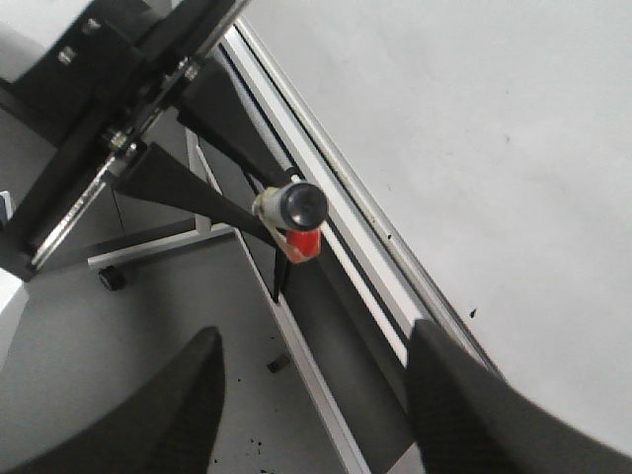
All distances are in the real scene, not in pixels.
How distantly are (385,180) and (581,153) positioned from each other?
16.4 cm

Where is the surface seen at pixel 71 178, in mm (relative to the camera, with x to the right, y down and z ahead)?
(-92, -18, 181)

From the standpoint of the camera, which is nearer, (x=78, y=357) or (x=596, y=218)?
(x=596, y=218)

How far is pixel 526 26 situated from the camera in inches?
8.57

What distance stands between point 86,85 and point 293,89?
0.324 metres

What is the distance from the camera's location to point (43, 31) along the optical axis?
0.138 m

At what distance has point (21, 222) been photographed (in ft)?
0.585

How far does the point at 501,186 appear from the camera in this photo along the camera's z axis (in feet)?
0.846

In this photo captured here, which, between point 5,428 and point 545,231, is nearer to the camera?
point 545,231

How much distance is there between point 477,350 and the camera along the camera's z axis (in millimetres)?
316

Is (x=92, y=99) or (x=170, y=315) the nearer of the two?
(x=92, y=99)

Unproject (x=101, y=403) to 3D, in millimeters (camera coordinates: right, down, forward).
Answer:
(-463, 375, 1035)

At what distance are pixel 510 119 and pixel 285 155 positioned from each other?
0.344m

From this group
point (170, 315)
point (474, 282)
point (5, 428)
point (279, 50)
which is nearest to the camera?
point (474, 282)

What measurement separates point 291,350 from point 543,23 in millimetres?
625

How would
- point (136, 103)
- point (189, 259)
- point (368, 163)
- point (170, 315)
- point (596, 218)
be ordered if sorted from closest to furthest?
point (136, 103) < point (596, 218) < point (368, 163) < point (170, 315) < point (189, 259)

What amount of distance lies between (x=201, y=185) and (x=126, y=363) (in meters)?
1.041

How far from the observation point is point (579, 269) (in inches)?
8.97

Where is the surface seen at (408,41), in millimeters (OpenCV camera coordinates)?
(54, -112, 295)

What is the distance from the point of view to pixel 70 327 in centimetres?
114.1

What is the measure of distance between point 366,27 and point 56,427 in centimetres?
102.5

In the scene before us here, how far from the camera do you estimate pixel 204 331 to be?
103 mm

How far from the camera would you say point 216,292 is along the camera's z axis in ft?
4.092
